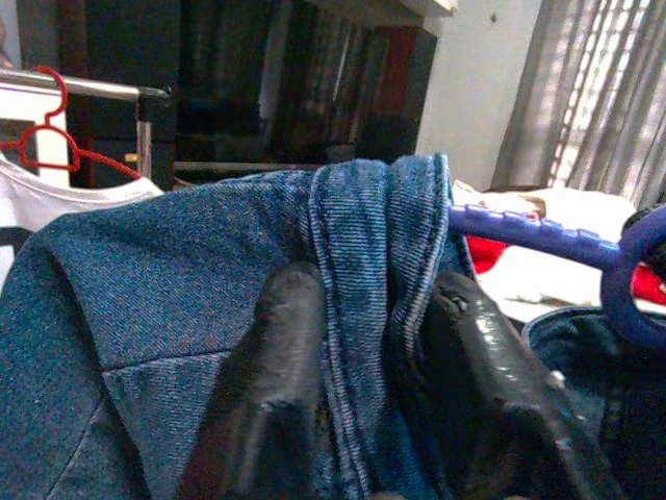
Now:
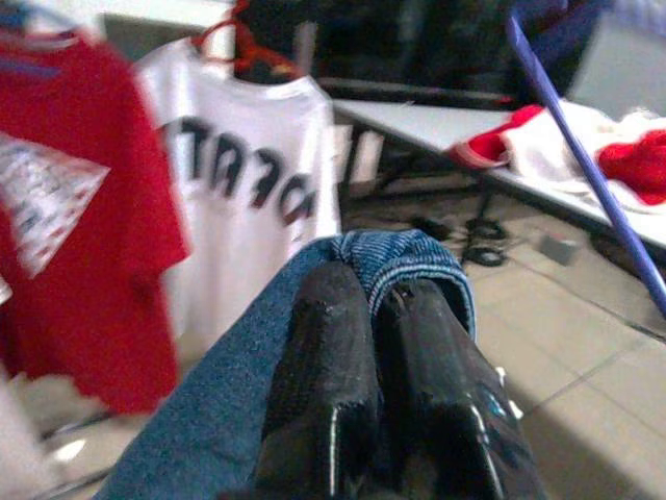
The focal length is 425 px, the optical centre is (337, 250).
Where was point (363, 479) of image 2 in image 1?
on the gripper
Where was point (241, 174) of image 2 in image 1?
hidden
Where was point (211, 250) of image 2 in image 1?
hidden
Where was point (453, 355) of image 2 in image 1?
on the gripper
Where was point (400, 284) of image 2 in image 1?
on the gripper
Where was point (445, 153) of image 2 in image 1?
hidden
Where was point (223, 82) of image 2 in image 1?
[51, 187]
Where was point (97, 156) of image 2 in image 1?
out of view
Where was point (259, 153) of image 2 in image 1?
hidden
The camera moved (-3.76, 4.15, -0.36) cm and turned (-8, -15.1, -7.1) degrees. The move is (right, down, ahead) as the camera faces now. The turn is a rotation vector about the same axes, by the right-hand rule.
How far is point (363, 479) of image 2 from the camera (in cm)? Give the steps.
Match in image 1: it moves with the camera, so can't triangulate
Estimated depth ~ 6.0 cm
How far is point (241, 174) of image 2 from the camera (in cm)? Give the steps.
Match in image 1: hidden, so can't triangulate
Estimated depth ~ 66.8 cm
